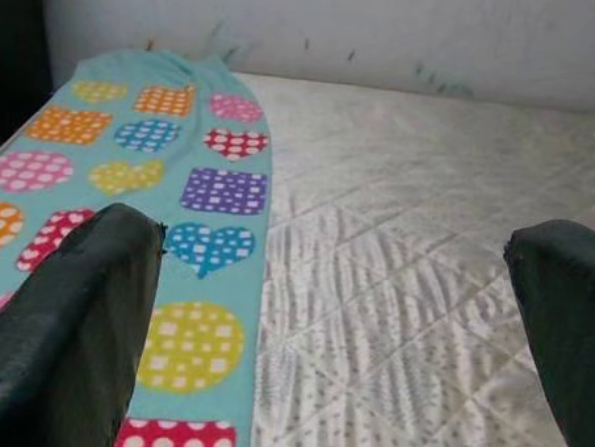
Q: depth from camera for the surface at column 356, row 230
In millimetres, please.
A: 822
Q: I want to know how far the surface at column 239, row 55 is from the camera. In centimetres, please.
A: 136.4
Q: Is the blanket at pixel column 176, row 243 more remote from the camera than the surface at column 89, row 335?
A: yes
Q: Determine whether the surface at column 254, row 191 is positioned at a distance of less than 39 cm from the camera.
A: no
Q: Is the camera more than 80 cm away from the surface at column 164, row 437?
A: no
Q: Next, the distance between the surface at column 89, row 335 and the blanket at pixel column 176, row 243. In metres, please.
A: 0.688
